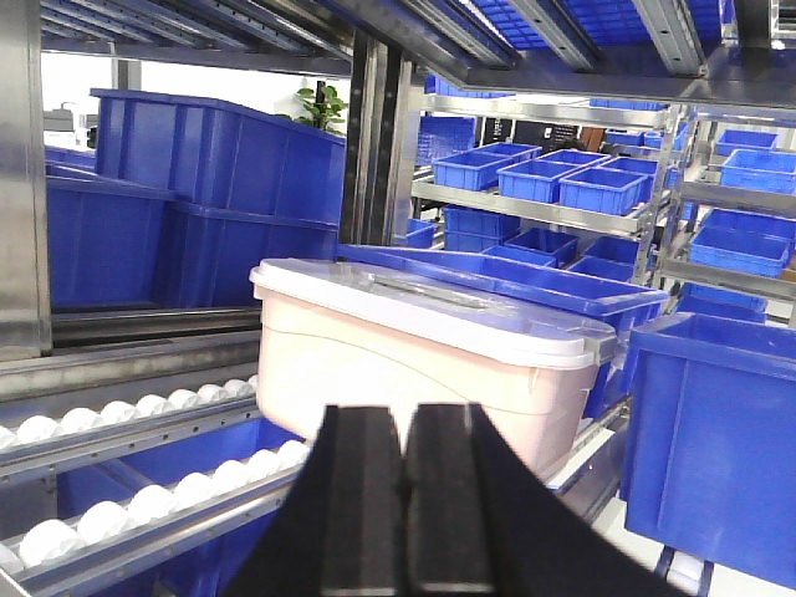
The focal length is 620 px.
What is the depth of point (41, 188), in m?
0.517
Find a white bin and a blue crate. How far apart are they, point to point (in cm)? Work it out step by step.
White bin: at (357, 335), depth ≈ 49.7 cm
Blue crate: at (712, 435), depth ≈ 46.5 cm
Offset in the image plane ≈ 27.7 cm
Depth offset = 49.7 - 46.5 = 3.2 cm
Distance = sqrt(offset in the image plane^2 + depth offset^2) = sqrt(27.7^2 + 3.2^2) = 27.9 cm
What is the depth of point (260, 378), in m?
0.577
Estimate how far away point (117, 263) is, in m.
0.833
